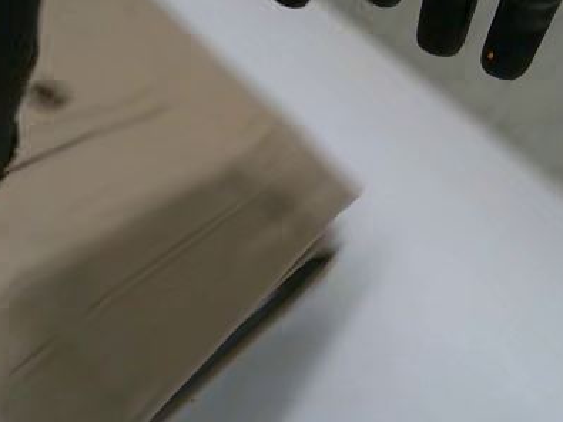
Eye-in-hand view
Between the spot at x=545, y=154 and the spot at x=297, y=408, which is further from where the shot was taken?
spot at x=545, y=154
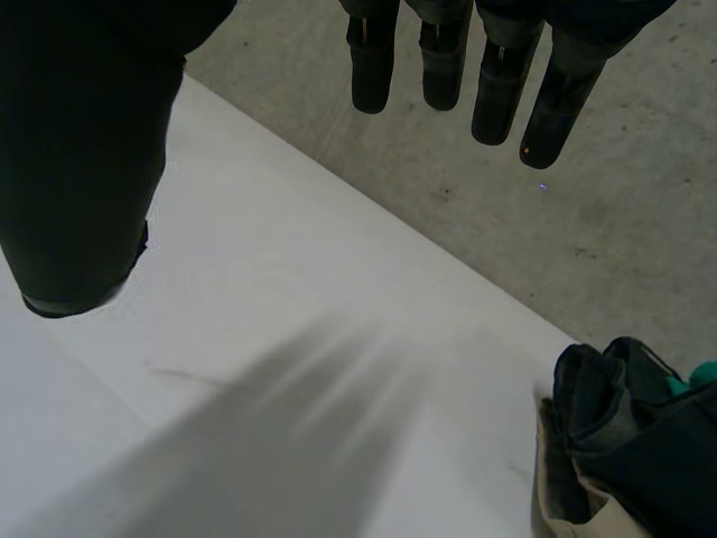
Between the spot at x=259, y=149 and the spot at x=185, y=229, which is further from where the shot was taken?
spot at x=259, y=149
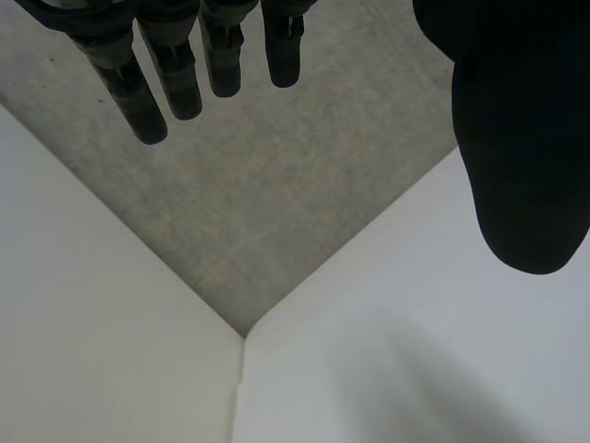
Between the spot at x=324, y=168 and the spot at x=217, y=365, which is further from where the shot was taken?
spot at x=324, y=168
